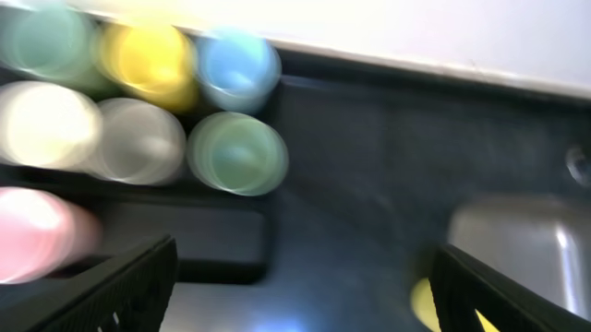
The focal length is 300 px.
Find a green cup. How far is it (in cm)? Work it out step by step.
Location: (238, 152)
Endpoints: (227, 191), (249, 115)
Size in pixels = √((249 − 227)² + (191 − 115)²) = 79 px
True size ≈ 7.5 cm
Depth = focal length × true size ÷ size in pixels = 300 × 7.5 ÷ 79 = 28.5 cm
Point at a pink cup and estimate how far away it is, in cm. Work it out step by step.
Location: (37, 231)
Endpoints: (50, 194), (50, 272)
Size in pixels = 272 − 194 = 78 px
True size ≈ 6.8 cm
Depth = focal length × true size ÷ size in pixels = 300 × 6.8 ÷ 78 = 26.2 cm
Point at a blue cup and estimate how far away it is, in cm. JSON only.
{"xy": [238, 66], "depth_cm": 30.7}
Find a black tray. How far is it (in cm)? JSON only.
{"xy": [223, 243], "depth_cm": 34.4}
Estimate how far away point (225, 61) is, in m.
0.306
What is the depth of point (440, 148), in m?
0.426
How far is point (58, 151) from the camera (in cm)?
25.3
